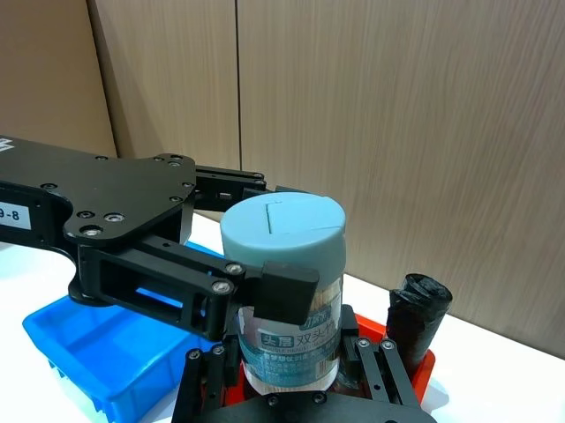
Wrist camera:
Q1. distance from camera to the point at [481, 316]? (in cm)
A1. 51.2 centimeters or so.

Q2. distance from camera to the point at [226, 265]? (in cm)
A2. 10.6 centimeters or so.

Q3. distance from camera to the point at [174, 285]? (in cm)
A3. 10.2 centimeters or so.

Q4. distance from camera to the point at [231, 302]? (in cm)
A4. 10.3 centimeters or so.

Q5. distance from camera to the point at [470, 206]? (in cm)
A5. 46.5 centimeters or so.

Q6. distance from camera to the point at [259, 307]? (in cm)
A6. 10.7 centimeters or so.

